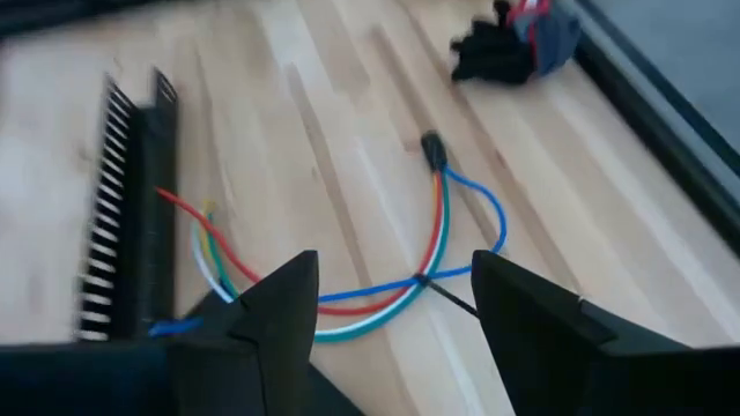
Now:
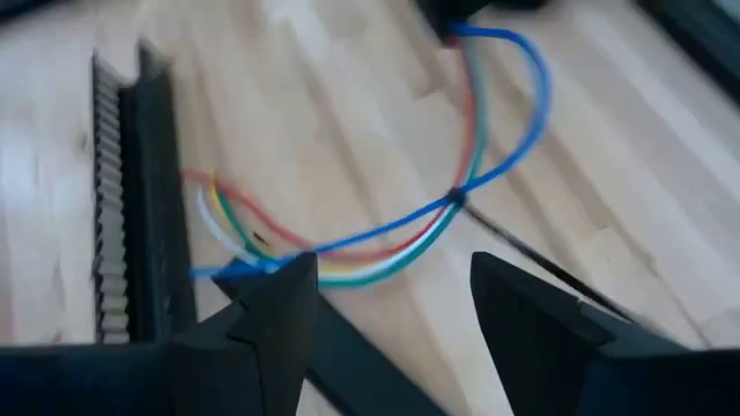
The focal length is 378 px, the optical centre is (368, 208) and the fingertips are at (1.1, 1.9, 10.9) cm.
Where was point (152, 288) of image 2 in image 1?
[136, 306]
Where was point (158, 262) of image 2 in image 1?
[145, 283]
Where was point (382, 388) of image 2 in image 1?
out of view
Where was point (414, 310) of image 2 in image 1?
[387, 361]
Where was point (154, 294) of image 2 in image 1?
[138, 312]
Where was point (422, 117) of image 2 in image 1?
[407, 176]
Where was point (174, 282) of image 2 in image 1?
[156, 308]
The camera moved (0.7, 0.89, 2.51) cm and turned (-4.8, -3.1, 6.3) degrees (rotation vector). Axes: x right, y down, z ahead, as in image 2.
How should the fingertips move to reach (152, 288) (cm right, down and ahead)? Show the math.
Match in image 1: (136, 306)
Lens distortion: small
Without the rotation = (136, 306) rotated by (4.8, 3.1, -6.3) degrees = (177, 293)
Parallax in x = 177 - 152 = 25 px
Pixels from centre = 177 - 368 = -191 px
Depth = (focal length × move right - pixels from centre × move ahead) / parallax = (378 × 0.7 - (-191) × 2.51) / 25 = (264.6 - (-479.41)) / 25 = 744.01 / 25 = 29.8 cm
Right of the camera ≈ -17.3 cm
Down from the camera ≈ 6.4 cm
From the fingertips = (right, down, depth) - fingertips = (-17.3, 6.4, 29.8) - (1.1, 1.9, 10.9) = (-18.4, 4.5, 18.9) cm
Is that point where the fingertips would close? no
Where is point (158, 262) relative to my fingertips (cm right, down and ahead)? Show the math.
Match in image 1: (145, 283)
Lens distortion: small
Without the rotation = (145, 283) rotated by (4.8, 3.1, -6.3) degrees = (182, 271)
Parallax in x = 182 - 158 = 24 px
Pixels from centre = 182 - 368 = -186 px
Depth = (focal length × move right - pixels from centre × move ahead) / parallax = (378 × 0.7 - (-186) × 2.51) / 24 = (264.6 - (-466.86)) / 24 = 731.46 / 24 = 30.5 cm
Right of the camera ≈ -17.1 cm
Down from the camera ≈ 4.5 cm
From the fingertips = (right, down, depth) - fingertips = (-17.1, 4.5, 30.5) - (1.1, 1.9, 10.9) = (-18.2, 2.6, 19.6) cm
Is that point where the fingertips would close? no
